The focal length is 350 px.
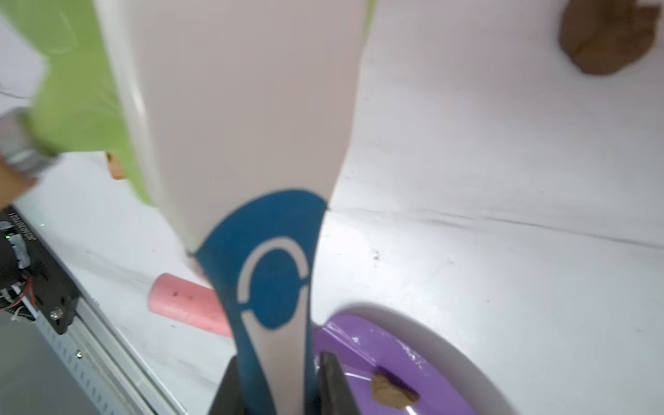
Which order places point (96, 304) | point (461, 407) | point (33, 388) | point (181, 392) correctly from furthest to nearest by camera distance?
point (33, 388)
point (96, 304)
point (181, 392)
point (461, 407)

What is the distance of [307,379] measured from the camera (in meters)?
0.07

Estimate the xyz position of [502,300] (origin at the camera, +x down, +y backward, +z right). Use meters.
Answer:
(0.039, -0.178, 0.076)

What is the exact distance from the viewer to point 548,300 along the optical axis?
0.561ft

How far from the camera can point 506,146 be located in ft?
0.52

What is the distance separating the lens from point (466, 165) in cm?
16.6

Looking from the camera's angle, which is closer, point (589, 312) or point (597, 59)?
point (597, 59)

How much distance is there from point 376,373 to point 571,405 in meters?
0.09

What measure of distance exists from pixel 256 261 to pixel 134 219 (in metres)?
0.25

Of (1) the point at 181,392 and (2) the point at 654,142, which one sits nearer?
(2) the point at 654,142

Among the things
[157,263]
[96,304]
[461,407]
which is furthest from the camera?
[96,304]

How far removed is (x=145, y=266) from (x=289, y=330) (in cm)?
25.6

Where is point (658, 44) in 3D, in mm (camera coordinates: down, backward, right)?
(-53, -134, 110)

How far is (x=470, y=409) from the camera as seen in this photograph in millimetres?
186

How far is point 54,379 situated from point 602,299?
529mm

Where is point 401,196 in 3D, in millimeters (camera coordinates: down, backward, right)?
(-6, -180, 32)

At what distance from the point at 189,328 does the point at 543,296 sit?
0.23 m

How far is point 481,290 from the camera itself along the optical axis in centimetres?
18.0

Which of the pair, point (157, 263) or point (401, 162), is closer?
point (401, 162)

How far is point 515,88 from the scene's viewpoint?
0.15 meters

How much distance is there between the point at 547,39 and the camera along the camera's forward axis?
143 millimetres

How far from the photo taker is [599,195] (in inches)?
6.01

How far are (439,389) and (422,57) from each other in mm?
151
